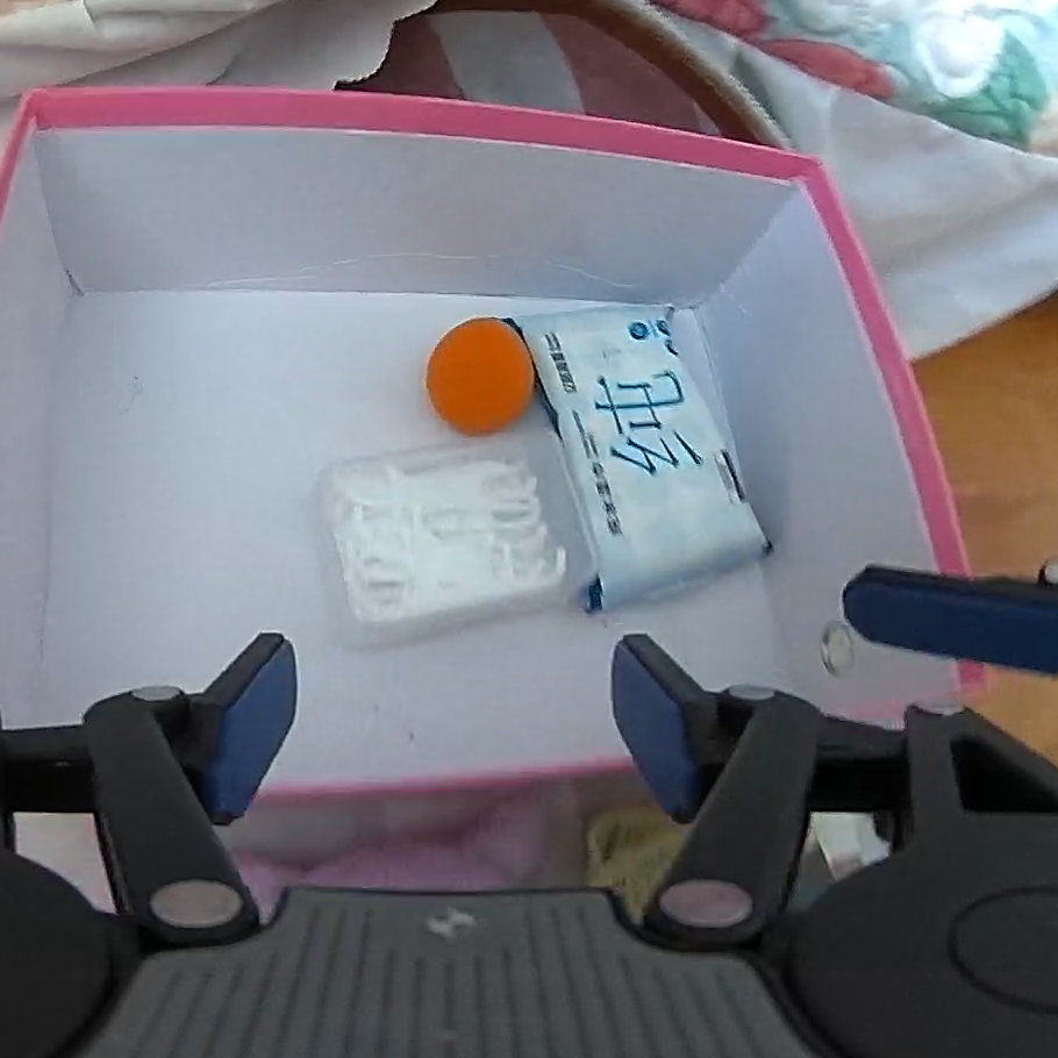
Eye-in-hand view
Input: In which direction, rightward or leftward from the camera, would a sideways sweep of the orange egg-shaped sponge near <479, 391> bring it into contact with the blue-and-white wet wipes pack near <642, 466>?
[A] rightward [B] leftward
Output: [A] rightward
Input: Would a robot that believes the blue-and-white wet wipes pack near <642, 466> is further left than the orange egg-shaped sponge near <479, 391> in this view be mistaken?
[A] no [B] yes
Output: [B] yes
